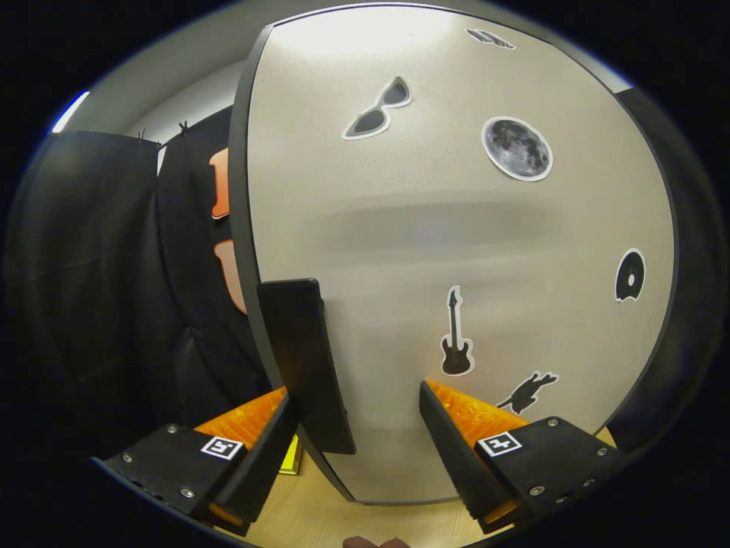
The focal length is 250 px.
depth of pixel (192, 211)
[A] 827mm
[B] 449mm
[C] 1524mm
[A]
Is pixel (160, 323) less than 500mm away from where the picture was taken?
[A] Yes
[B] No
[B]
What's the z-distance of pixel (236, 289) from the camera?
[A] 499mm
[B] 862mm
[B]
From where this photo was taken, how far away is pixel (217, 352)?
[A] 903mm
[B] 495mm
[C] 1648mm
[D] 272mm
[A]
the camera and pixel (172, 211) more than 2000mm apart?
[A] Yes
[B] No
[B]
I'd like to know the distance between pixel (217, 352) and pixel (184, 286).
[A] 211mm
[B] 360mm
[B]
